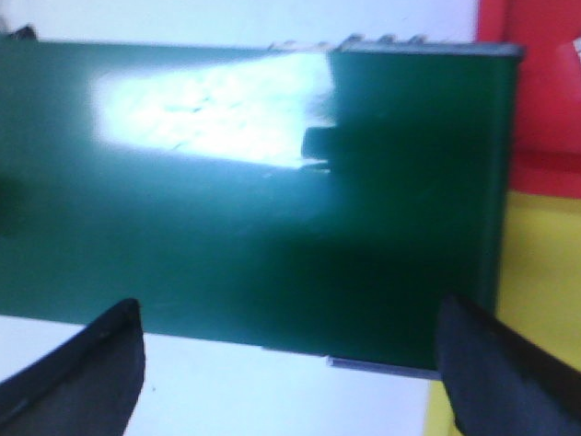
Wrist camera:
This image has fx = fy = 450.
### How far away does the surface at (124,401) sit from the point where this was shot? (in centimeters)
10.4

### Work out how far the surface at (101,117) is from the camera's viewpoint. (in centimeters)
21.8

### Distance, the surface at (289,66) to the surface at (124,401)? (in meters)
0.154

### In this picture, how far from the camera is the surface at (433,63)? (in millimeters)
198

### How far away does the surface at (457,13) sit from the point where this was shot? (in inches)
10.2

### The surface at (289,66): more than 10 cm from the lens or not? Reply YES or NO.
YES

